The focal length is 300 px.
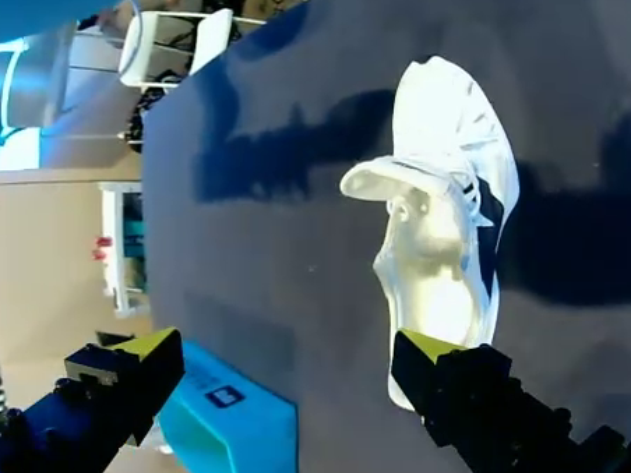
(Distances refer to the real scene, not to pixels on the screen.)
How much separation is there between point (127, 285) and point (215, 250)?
1.543m

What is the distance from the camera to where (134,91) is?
1.587 metres

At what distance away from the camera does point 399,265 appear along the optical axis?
0.665ft

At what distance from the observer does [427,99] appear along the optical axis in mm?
207

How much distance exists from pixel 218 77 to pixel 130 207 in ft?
4.468

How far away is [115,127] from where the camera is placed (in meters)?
1.587

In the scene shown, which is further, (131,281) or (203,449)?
(131,281)

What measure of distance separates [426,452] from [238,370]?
38.8 cm

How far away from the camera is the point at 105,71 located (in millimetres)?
1381

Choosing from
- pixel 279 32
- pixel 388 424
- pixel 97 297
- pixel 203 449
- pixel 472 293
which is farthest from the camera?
pixel 97 297

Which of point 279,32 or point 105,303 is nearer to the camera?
point 279,32

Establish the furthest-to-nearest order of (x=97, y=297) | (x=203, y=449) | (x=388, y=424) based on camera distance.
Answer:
(x=97, y=297)
(x=203, y=449)
(x=388, y=424)

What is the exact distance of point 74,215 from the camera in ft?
5.186

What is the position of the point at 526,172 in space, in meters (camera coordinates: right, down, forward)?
(0.193, -0.054, 0.213)

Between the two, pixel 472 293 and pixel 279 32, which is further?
pixel 279 32

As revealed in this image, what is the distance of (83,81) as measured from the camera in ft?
4.219

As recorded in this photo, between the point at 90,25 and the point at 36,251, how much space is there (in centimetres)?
157.0

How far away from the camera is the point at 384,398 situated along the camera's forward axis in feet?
1.076

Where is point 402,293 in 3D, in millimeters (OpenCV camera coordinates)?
(66, 43, 212)

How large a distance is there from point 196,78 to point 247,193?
0.332 meters

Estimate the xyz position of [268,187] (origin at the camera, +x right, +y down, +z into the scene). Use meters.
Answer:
(-0.069, -0.072, 0.428)

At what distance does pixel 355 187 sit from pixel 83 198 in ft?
7.242

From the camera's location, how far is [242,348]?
1.687 feet
